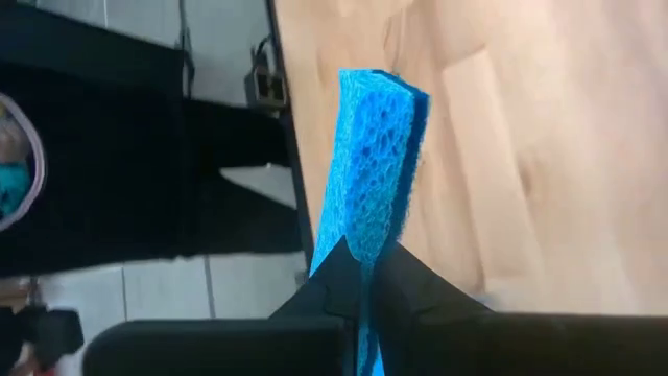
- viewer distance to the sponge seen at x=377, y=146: 8.3 centimetres
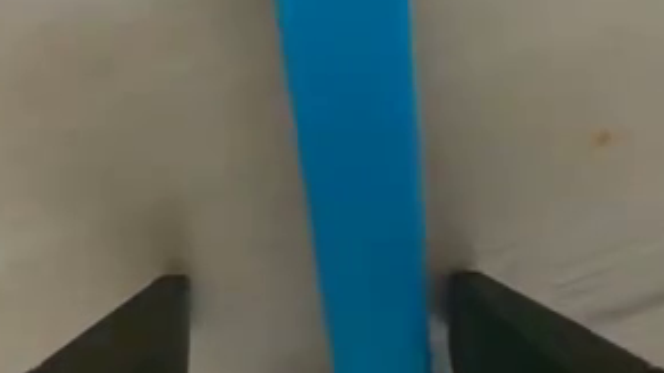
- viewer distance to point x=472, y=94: 9.9 centimetres
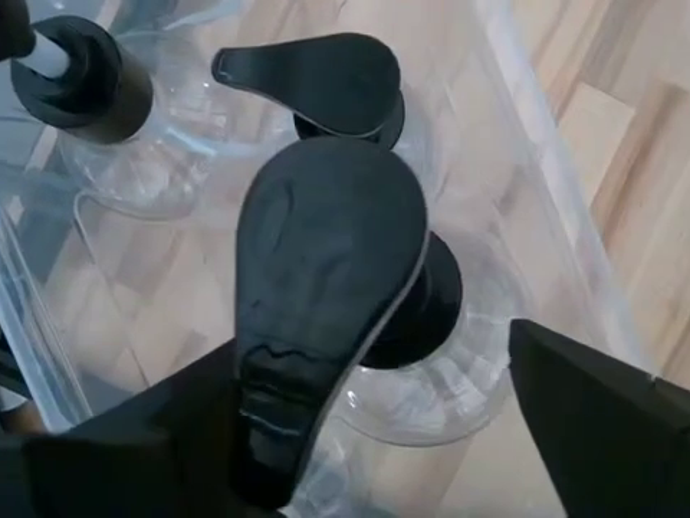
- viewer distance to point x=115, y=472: 4.6 centimetres
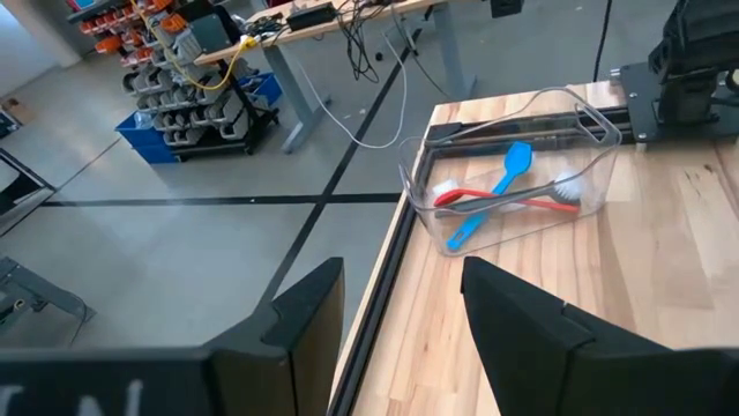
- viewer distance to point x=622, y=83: 61.3 centimetres
